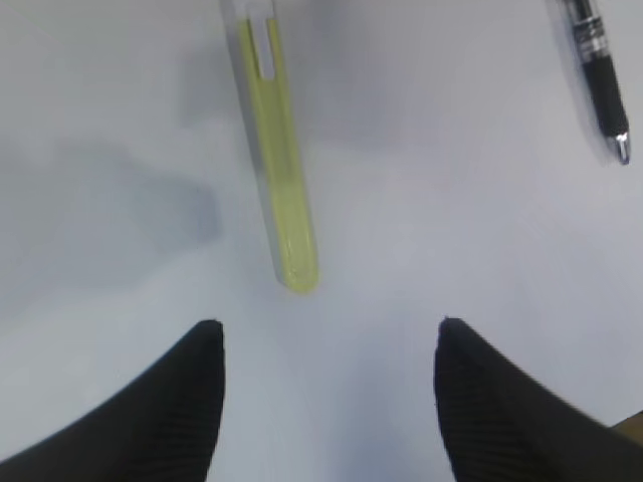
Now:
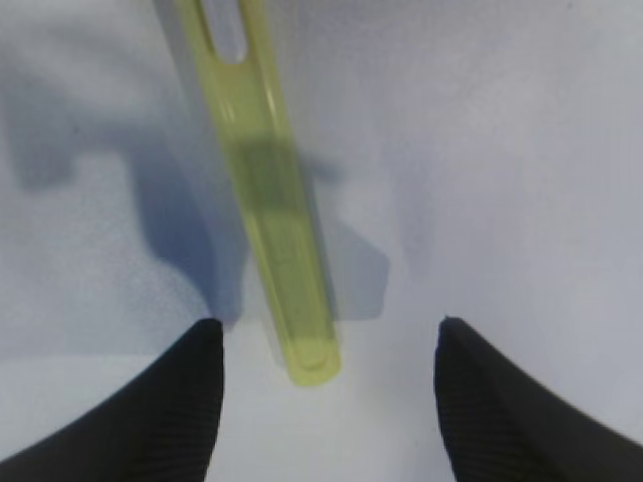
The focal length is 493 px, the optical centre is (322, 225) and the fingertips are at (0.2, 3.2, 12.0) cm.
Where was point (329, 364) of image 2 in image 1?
[311, 272]
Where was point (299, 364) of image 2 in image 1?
[290, 268]
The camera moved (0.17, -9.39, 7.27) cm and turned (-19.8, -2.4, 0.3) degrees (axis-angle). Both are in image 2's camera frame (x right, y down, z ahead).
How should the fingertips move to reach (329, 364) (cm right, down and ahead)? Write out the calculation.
In image 1: (311, 272)
Lens distortion: small
Corrected for the turn = (311, 272) rotated by (19.8, 2.4, -0.3) degrees = (332, 99)
Shift in y = 99 - 364 = -265 px
Pixels from centre = 99 - 225 = -126 px
Depth = (focal length * move down - pixels from centre * move ahead) / shift = (493 * (-9.39) - (-126) * 7.27) / (-265) = (-4629.27 - (-916.02)) / (-265) = -3713.25 / (-265) = 14.0 cm
Right of the camera = (x - centre x) * depth / focal length = (329 - 322) * 14.0 / 493 = 0.2 cm
Down from the camera = (y - centre y) * depth / focal length = (364 - 225) * 14.0 / 493 = 3.9 cm
Offset = (right, down, depth) - fingertips = (0.2, 3.9, 14.0) - (0.2, 3.2, 12.0) = (0.0, 0.7, 2.0) cm
Is that point where the fingertips would close? no
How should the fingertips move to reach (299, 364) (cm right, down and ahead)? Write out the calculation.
In image 1: (290, 268)
Lens distortion: small
Corrected for the turn = (290, 268) rotated by (19.8, 2.4, -0.3) degrees = (310, 95)
Shift in y = 95 - 364 = -269 px
Pixels from centre = 95 - 225 = -130 px
Depth = (focal length * move down - pixels from centre * move ahead) / shift = (493 * (-9.39) - (-130) * 7.27) / (-269) = (-4629.27 - (-945.1)) / (-269) = -3684.17 / (-269) = 13.7 cm
Right of the camera = (x - centre x) * depth / focal length = (299 - 322) * 13.7 / 493 = -0.6 cm
Down from the camera = (y - centre y) * depth / focal length = (364 - 225) * 13.7 / 493 = 3.9 cm
Offset = (right, down, depth) - fingertips = (-0.6, 3.9, 13.7) - (0.2, 3.2, 12.0) = (-0.8, 0.7, 1.7) cm
Is that point where the fingertips would close? maybe
